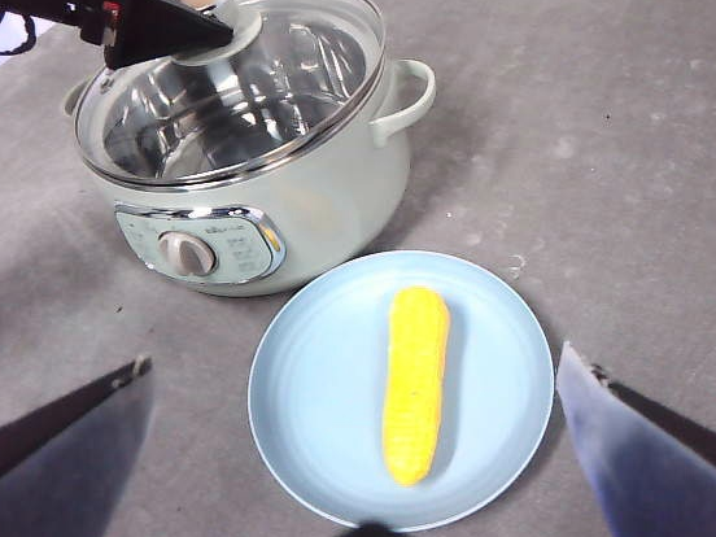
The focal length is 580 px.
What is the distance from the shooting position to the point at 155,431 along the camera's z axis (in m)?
0.42

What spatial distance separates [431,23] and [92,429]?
2.183 ft

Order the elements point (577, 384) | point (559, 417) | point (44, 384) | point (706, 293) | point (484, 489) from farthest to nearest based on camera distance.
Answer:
point (44, 384), point (706, 293), point (559, 417), point (484, 489), point (577, 384)

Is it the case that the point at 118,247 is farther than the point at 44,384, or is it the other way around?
the point at 118,247

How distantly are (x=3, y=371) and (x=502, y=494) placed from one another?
1.295 ft

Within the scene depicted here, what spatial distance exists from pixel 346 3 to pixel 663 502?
44.2cm

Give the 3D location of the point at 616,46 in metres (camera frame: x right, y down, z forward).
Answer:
(0.259, -0.223, 0.583)

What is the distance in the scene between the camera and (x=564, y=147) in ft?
1.68

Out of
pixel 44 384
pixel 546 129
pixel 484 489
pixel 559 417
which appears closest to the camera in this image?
pixel 484 489

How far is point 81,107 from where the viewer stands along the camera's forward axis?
447mm

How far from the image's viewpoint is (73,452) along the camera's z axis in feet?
0.32

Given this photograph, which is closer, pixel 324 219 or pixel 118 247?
pixel 324 219

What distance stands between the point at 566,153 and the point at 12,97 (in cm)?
68.0

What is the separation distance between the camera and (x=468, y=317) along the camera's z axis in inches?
16.49

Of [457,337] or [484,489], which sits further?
[457,337]

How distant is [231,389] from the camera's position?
1.400ft

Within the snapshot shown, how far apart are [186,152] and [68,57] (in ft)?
1.32

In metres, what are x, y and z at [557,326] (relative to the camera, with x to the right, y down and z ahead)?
(0.139, 0.040, 0.408)

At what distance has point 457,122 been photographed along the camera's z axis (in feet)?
1.84

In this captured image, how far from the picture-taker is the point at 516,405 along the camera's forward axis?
373 millimetres

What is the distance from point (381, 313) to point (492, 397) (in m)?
0.10

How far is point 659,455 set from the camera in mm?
98

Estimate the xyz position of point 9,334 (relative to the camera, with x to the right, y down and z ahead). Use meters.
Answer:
(-0.294, 0.055, 0.500)
